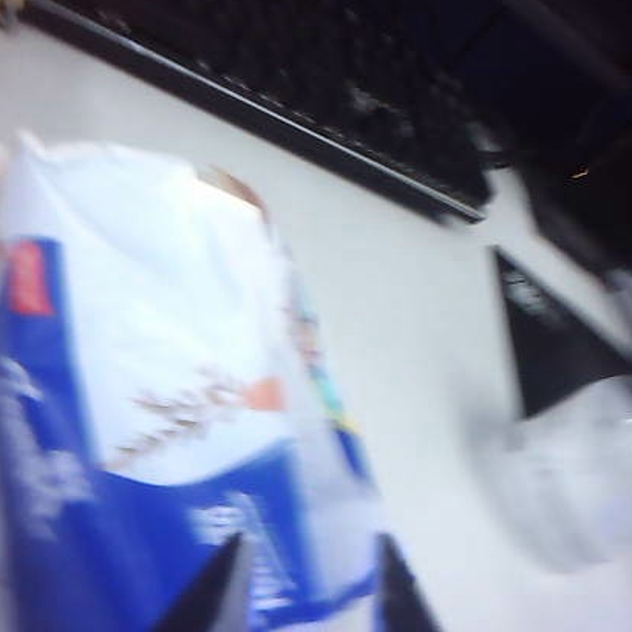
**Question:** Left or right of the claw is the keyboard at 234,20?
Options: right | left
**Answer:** left

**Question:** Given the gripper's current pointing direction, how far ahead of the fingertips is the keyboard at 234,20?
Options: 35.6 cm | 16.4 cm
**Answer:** 35.6 cm

